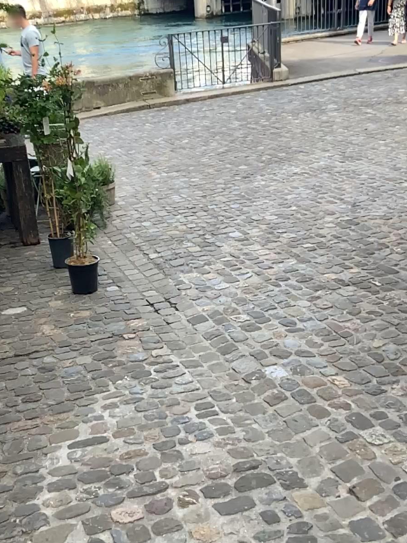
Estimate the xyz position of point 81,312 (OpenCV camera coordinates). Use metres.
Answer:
(-0.68, 0.23, 4.08)

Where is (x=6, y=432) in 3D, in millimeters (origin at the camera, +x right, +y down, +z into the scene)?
(-784, 639, 2881)

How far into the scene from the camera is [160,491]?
97.1 inches

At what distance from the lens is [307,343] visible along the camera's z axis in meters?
3.50

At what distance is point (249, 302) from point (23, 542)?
2074 millimetres

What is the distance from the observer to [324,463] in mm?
2572

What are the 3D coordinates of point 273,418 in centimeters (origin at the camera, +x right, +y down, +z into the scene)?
(27, 58, 288)

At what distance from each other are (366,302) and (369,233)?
3.81ft

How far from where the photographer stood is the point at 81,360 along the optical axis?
350 cm

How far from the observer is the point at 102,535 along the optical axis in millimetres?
2263

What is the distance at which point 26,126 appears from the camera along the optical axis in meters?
4.56

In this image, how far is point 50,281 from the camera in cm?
461

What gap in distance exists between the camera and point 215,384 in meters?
3.18

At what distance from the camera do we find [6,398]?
124 inches
